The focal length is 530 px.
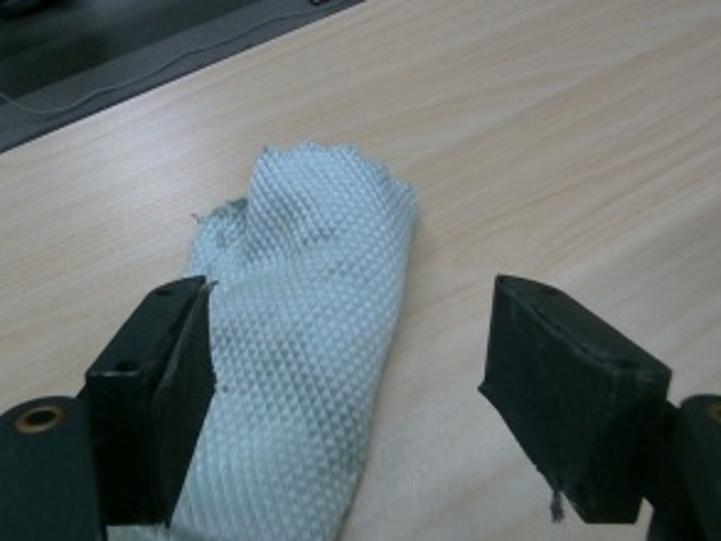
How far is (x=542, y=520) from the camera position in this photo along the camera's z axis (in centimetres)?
14.0

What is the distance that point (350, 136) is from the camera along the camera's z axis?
22.9 cm

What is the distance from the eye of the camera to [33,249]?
0.202 meters

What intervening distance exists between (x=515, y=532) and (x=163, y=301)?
0.350 ft

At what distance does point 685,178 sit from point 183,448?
200 mm

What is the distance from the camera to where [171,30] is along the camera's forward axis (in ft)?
5.023

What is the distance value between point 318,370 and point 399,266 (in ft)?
0.145

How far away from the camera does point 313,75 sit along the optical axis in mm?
257

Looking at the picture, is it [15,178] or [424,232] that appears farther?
[15,178]

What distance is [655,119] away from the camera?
224mm

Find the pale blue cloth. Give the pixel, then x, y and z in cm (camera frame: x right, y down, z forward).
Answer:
(303, 350), at (-1.6, 2.3, 15.1)

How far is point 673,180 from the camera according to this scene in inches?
8.04

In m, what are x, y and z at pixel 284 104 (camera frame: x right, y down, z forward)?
(-0.036, -0.077, 0.245)

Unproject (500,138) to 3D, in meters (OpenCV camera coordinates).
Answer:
(0.056, -0.053, 0.223)

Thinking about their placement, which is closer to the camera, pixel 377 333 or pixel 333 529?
pixel 333 529

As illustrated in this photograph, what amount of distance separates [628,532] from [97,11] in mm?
1977

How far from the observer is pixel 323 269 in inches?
6.45

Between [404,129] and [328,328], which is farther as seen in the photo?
[404,129]
